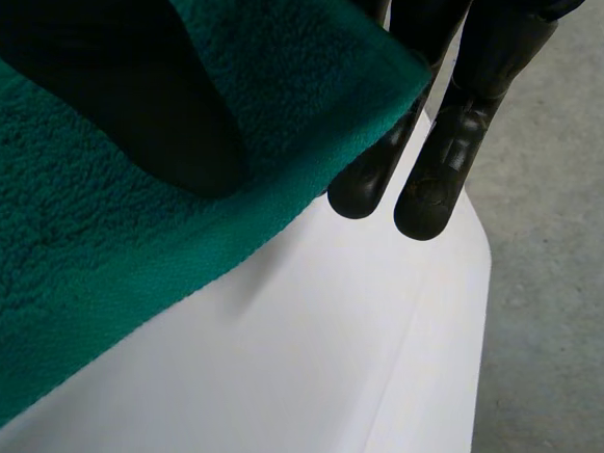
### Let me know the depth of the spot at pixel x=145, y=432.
Its depth is about 5.9 inches.

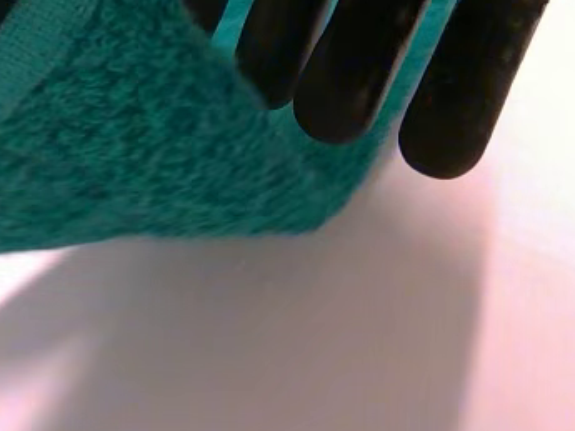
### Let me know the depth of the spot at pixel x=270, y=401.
Its depth is about 8.2 inches.

